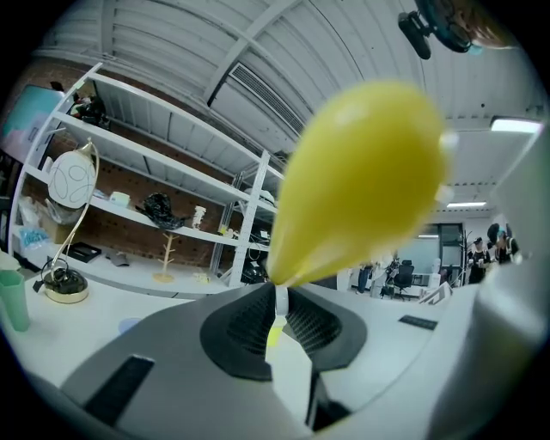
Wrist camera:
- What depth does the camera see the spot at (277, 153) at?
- It's 2.102 metres away.
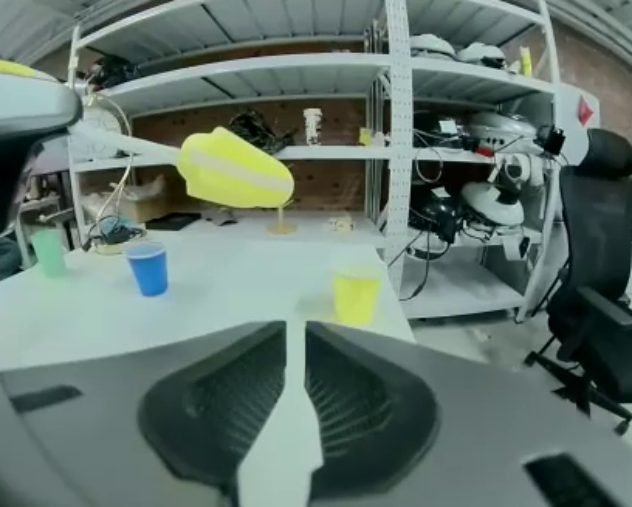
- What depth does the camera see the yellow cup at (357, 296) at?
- It's 0.294 metres away.
